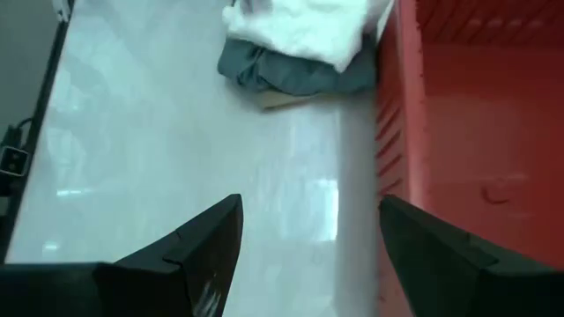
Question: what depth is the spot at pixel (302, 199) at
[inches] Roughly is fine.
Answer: I'd estimate 19 in.

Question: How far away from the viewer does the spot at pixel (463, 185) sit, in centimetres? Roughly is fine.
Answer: Somewhere near 45 cm.

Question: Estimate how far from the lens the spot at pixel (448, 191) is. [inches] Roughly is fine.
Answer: Roughly 18 in from the viewpoint.

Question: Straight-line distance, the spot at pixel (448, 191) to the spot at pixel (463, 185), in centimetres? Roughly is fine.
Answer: Close to 3 cm.

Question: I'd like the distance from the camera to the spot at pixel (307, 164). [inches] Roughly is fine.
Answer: 19 in or so.

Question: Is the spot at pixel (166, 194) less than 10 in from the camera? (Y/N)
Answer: N

